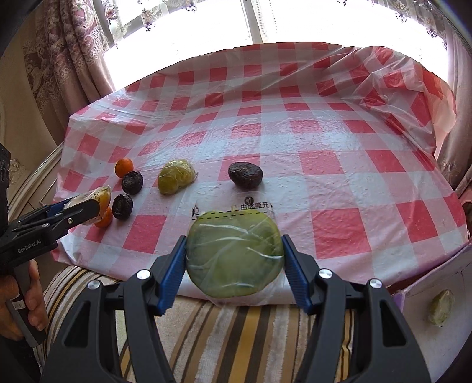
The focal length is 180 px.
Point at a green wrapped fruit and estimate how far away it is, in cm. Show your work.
Location: (234, 253)
Edge pixels: (185, 254), (283, 247)
Apparent size = sqrt((283 - 185)**2 + (254 - 247)**2) = 98 px
Real size ~ 5.8 cm
Depth = focal length * real size / apparent size = 180 * 5.8 / 98 = 10.7 cm
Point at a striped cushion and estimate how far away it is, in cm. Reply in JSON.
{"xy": [236, 330], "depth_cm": 11.2}
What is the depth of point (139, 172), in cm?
27.2
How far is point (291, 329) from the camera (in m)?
0.107
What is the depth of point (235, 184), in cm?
21.4
